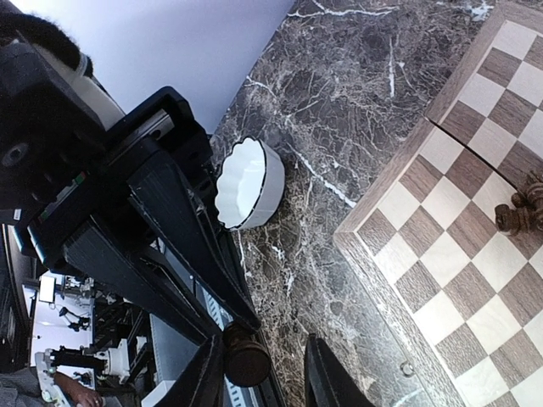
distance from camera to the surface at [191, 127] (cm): 13.2
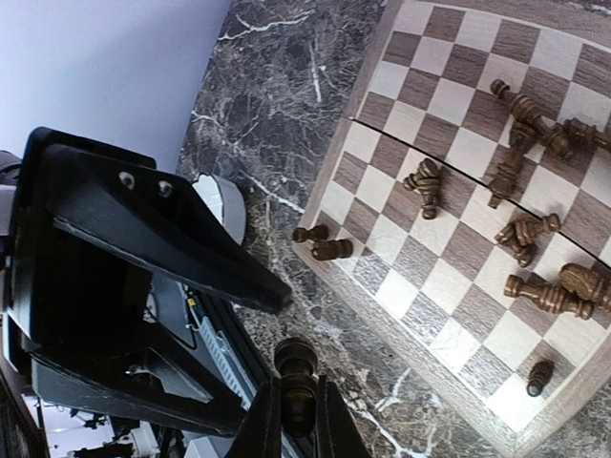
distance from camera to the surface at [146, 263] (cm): 8.3
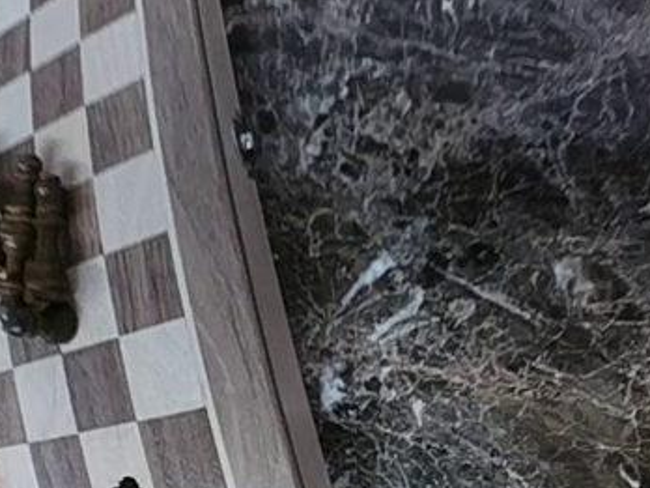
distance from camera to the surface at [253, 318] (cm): 20.3
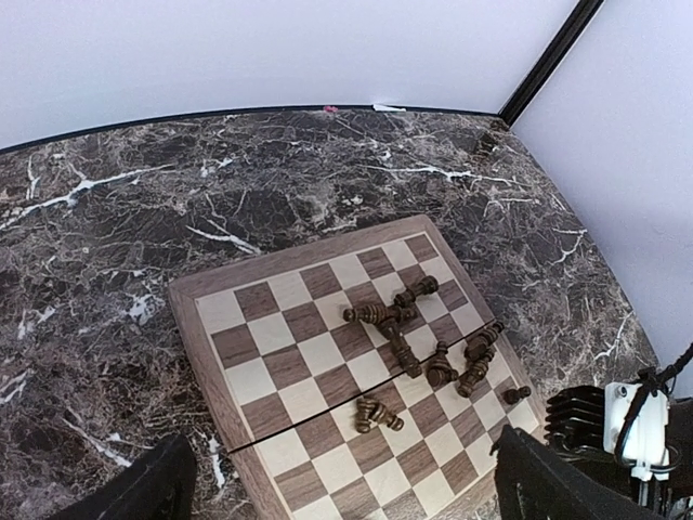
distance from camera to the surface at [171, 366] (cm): 27.2
